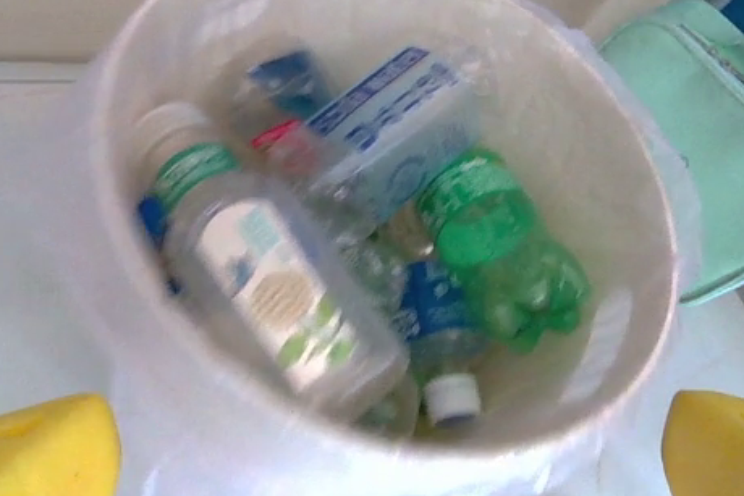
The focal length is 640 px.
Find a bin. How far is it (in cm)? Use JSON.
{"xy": [222, 458], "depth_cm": 22.8}
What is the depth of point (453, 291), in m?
0.363
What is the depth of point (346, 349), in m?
0.232
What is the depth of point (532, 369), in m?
0.331
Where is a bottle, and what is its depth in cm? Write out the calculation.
Location: (272, 291)
Edge pixels: (195, 307), (313, 221)
Apparent size = sqrt((313 - 195)**2 + (307 - 221)**2) = 146 px
Real size ~ 5.7 cm
Depth = focal length * real size / apparent size = 640 * 5.7 / 146 = 25.0 cm
